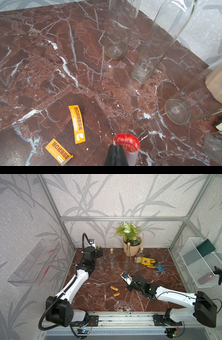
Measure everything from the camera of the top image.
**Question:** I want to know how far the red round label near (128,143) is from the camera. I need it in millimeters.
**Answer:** 101 mm

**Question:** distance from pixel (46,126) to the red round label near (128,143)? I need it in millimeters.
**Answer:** 203 mm

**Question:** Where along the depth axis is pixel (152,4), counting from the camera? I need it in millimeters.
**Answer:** 543 mm

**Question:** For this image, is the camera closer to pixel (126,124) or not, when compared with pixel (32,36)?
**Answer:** yes

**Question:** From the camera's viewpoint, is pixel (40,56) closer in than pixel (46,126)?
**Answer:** no

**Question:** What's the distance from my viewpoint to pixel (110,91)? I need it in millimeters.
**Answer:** 297 mm

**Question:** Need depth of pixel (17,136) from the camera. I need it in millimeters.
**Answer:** 215 mm

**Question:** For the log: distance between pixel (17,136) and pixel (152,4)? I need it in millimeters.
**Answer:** 683 mm

